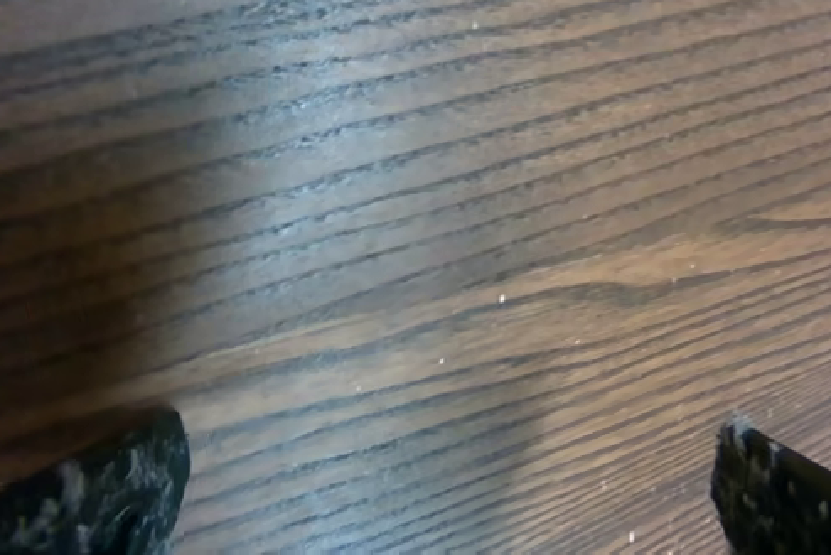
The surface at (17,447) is 0 cm above the work surface.
